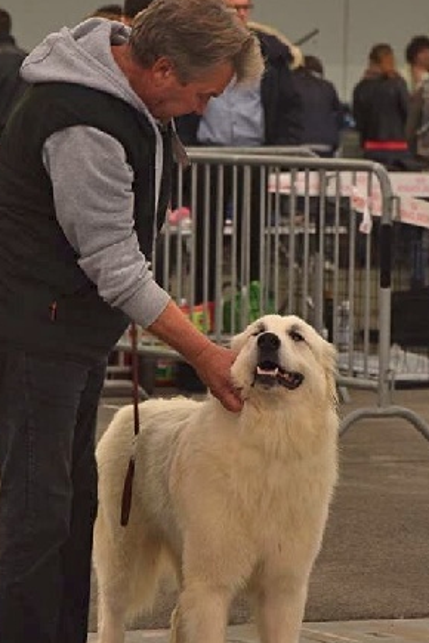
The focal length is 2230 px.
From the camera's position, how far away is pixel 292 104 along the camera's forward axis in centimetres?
1431

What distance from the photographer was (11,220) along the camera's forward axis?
5.21m

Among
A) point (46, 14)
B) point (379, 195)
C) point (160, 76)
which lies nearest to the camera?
point (160, 76)

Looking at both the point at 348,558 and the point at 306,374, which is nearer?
the point at 306,374

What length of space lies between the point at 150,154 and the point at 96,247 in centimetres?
31

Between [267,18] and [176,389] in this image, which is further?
[267,18]

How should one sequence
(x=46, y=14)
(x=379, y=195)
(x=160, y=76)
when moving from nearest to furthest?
(x=160, y=76) < (x=379, y=195) < (x=46, y=14)

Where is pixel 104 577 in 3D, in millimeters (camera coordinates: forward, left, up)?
(5740, 285, -662)

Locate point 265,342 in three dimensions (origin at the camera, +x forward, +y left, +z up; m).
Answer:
(5.28, -0.12, -0.05)

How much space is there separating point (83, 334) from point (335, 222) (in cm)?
698

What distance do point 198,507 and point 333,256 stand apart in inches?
272

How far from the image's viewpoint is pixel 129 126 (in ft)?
16.8

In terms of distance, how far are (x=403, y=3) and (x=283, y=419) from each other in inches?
957

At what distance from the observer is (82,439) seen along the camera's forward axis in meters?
5.46

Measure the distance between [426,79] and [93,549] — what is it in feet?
45.3

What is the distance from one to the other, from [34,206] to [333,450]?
971 mm

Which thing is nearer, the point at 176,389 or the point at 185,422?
the point at 185,422

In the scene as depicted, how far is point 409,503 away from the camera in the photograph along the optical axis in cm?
931

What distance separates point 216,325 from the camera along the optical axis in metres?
12.2

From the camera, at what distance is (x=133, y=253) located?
16.6ft

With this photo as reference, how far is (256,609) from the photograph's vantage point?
5470 millimetres

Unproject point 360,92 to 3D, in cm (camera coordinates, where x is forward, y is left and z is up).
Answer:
(2161, -141, 222)

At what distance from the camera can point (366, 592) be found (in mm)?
7401
